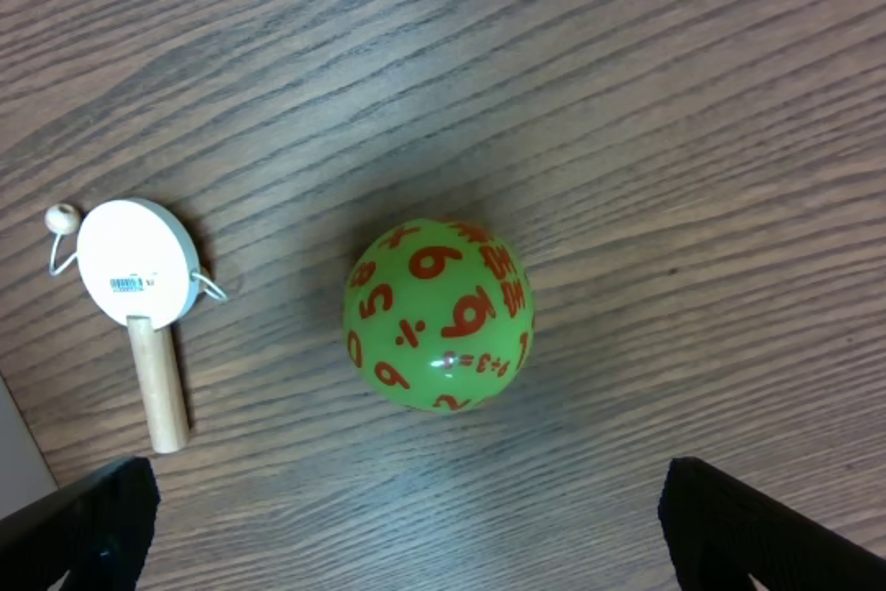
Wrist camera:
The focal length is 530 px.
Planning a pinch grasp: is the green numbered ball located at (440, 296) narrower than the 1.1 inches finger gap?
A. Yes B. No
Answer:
B.
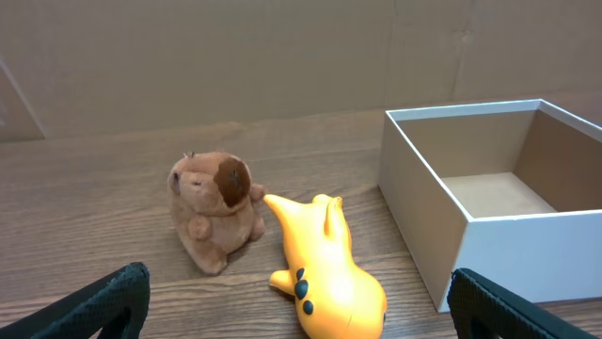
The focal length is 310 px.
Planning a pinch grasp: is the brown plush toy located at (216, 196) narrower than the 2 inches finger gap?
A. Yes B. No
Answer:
B.
